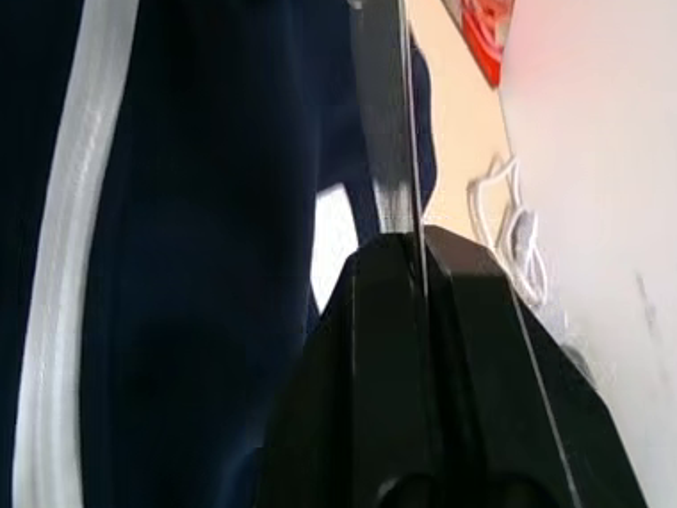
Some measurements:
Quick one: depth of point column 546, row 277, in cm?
69.1 centimeters
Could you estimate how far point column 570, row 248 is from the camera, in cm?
69.1 centimeters
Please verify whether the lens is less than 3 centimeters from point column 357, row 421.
no
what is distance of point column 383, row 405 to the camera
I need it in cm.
6.3 centimeters
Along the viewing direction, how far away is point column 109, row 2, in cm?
15.2 centimeters
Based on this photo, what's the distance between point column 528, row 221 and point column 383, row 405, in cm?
63.0 centimeters
